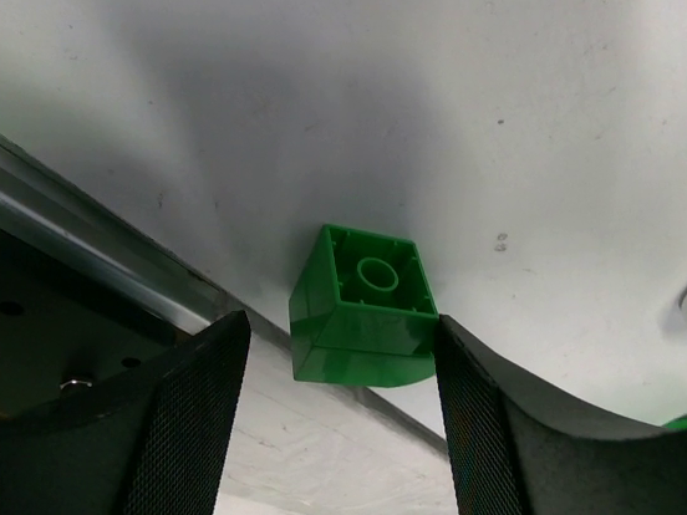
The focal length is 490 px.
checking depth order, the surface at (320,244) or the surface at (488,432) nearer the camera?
surface at (488,432)
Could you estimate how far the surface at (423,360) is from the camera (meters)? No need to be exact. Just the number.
0.15
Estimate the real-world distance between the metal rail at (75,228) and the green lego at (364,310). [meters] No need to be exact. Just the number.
0.08
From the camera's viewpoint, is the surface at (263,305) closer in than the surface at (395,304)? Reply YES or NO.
NO.
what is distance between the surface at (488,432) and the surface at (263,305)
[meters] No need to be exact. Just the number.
0.10
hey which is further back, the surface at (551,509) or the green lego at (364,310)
green lego at (364,310)
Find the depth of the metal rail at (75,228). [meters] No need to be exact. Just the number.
0.13
